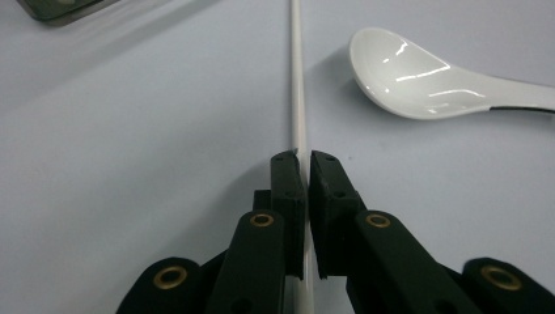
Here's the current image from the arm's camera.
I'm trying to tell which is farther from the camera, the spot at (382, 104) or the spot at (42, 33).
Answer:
spot at (42, 33)
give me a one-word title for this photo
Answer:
grasp
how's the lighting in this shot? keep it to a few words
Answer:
a bit dim, with soft shadows
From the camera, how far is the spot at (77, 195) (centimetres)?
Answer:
11.2
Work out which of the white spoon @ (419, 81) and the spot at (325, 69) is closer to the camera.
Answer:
white spoon @ (419, 81)
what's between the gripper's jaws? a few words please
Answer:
a thin, pale stick
